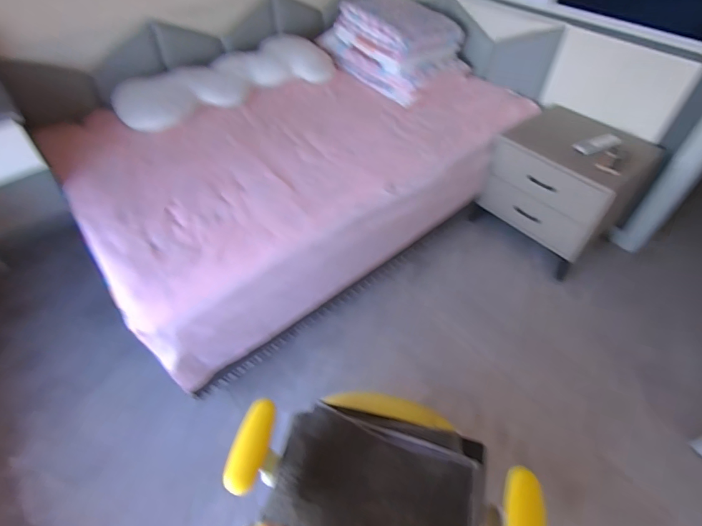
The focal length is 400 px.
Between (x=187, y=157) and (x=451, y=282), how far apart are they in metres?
1.056

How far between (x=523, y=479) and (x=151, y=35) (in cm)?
173.8

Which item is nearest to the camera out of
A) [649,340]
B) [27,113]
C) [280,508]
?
[280,508]

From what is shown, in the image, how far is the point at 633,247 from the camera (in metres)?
1.589

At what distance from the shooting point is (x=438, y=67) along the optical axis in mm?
1537

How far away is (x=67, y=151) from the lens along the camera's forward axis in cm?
126.6

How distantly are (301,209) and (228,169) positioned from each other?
0.284 metres

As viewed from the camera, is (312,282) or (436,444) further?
(312,282)

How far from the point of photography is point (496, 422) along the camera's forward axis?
1279 millimetres

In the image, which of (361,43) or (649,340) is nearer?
(649,340)

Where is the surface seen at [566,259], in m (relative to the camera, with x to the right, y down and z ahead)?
(0.776, -0.015, 1.487)

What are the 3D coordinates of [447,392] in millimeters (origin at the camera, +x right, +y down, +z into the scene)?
(315, 422, 1357)

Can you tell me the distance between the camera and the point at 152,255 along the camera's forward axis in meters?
1.122

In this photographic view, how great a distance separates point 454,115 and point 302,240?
78.9 centimetres

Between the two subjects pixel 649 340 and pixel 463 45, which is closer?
pixel 649 340

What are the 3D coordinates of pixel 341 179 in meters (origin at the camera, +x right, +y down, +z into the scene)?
(-0.032, -0.281, 1.336)

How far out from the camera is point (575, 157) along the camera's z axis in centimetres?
136.8

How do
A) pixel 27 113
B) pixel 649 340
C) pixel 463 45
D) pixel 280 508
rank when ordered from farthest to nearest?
pixel 463 45, pixel 649 340, pixel 27 113, pixel 280 508

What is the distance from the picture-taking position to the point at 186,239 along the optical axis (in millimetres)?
1154

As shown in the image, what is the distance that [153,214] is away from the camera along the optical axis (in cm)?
117.9

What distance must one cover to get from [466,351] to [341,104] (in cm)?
102.7

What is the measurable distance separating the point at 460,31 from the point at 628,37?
1.792 ft

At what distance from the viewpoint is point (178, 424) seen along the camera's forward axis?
1247 millimetres
